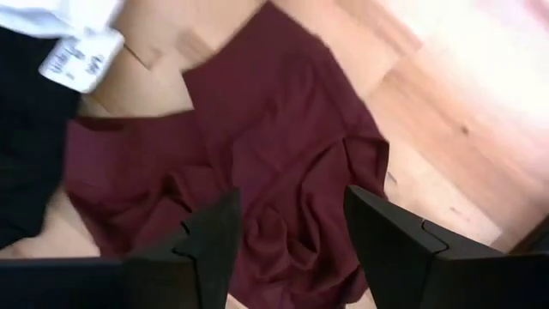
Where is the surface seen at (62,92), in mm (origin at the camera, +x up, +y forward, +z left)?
(47, 208, 160)

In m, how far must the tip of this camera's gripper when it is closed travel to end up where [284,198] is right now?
0.08

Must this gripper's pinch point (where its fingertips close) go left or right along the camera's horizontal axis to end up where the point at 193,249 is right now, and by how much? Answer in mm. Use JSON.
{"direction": "left", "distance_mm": 28}

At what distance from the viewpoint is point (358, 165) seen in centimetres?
19.4

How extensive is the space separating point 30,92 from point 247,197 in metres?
0.18

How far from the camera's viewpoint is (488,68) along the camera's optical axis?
0.19 m

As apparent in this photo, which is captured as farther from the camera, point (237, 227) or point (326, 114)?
point (326, 114)

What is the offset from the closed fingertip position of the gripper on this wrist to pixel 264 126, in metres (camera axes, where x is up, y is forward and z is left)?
(0.037, 0.082, 0.017)

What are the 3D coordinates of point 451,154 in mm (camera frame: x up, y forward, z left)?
(0, 198, -127)

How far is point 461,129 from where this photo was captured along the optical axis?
196 millimetres

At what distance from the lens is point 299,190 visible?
19.0 cm

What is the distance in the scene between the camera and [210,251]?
6.7cm

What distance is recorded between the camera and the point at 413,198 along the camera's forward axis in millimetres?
201

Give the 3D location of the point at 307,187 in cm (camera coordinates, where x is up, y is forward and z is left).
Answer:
(-2.2, 18.9, -2.3)

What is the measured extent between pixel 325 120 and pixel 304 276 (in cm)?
10.6

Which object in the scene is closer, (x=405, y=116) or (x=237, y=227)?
(x=237, y=227)

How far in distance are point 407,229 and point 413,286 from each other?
1.3 cm

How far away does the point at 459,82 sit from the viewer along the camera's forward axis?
0.20 m

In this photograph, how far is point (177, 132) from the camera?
0.20 metres

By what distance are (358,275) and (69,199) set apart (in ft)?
0.70

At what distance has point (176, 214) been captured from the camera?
0.648ft

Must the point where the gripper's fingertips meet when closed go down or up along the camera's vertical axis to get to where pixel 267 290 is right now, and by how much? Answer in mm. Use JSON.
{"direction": "down", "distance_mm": 72}

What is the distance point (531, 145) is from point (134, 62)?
293mm

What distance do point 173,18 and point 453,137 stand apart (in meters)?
0.22

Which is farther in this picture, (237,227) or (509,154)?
(509,154)
